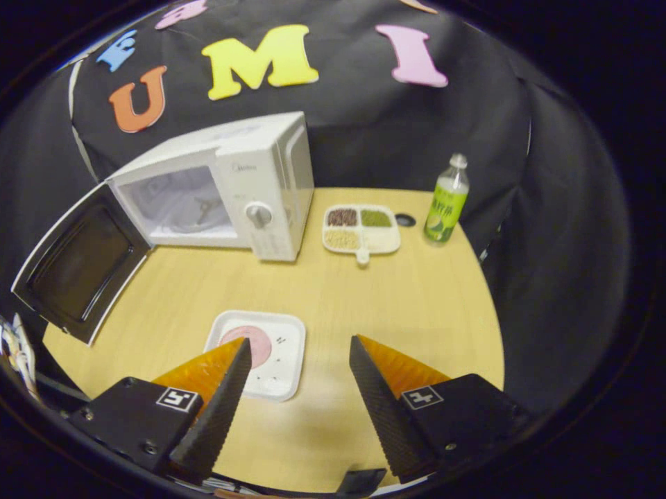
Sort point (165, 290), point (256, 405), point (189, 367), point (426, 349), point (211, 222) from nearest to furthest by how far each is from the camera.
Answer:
point (189, 367) < point (256, 405) < point (426, 349) < point (165, 290) < point (211, 222)

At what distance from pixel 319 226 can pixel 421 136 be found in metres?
0.425

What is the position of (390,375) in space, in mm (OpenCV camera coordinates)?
(33, 73, 97)

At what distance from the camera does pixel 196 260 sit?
42.0cm

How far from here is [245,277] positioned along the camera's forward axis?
389 mm

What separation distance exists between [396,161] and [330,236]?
0.360 m

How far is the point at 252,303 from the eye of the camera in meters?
0.348

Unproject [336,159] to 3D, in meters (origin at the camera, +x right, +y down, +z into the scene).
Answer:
(0.020, -0.296, 0.598)

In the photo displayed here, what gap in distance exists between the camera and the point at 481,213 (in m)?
0.718

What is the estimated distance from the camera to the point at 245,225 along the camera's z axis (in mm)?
336

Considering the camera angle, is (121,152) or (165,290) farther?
(121,152)

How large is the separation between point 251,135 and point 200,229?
0.272 m

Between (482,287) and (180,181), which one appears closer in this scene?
(482,287)

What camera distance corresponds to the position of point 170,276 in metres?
0.386

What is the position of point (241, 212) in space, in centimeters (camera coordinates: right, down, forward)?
(-13.7, -6.5, 31.3)

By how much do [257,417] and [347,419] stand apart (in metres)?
0.121

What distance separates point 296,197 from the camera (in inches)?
15.17

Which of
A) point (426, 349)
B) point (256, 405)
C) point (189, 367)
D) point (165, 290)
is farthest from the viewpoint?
point (165, 290)

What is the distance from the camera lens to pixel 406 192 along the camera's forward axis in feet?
2.047

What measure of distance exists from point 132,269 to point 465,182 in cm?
75.4

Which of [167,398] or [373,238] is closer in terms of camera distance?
[167,398]

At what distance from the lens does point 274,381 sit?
251 mm

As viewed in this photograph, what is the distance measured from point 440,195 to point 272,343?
16.05 inches
